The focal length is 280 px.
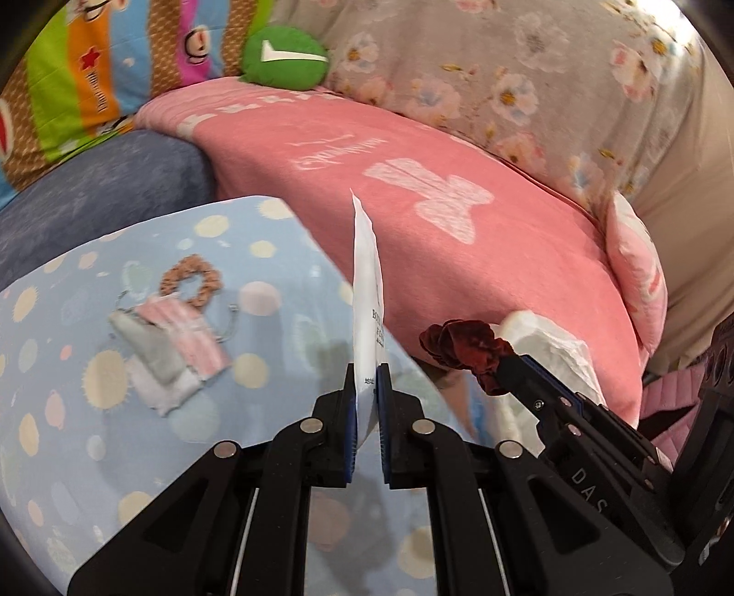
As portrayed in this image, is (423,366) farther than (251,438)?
Yes

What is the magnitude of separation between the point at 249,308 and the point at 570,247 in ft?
2.174

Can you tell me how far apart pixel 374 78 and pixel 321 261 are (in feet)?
2.978

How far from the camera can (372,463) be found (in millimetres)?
213

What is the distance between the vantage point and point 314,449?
0.072 m

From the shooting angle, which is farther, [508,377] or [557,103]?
[557,103]

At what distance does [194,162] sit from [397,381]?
24.98 inches

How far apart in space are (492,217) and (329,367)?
0.423 meters

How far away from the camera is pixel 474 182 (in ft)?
1.913

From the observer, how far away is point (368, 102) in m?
0.923

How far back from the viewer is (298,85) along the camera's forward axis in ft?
2.772

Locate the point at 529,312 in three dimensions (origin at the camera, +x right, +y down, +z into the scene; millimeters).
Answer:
(213, 19, 328)

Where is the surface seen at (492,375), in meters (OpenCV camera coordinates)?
(0.070, 0.044, 0.145)

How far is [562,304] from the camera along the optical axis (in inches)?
15.08

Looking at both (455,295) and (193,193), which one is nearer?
(455,295)

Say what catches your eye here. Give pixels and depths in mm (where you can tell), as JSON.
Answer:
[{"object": "tan scrunchie", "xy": [191, 282], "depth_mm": 274}, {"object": "blue spotted sheet", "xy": [69, 413]}, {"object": "white hotel packet", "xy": [367, 294]}]

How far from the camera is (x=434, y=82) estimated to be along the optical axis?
2.413 feet

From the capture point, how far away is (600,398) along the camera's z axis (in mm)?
300
